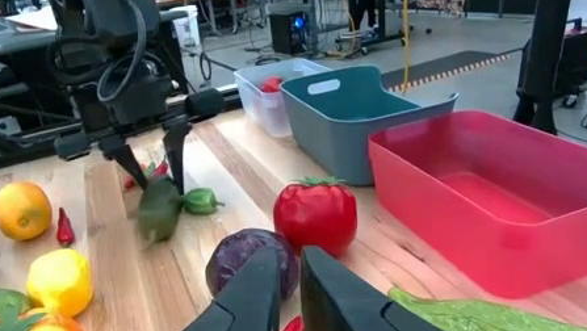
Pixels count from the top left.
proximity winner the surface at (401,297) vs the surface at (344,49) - The surface at (401,297)
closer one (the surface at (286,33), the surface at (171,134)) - The surface at (171,134)
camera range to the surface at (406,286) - 0.319 metres
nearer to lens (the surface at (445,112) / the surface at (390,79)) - The surface at (445,112)
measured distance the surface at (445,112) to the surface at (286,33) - 3.890 metres
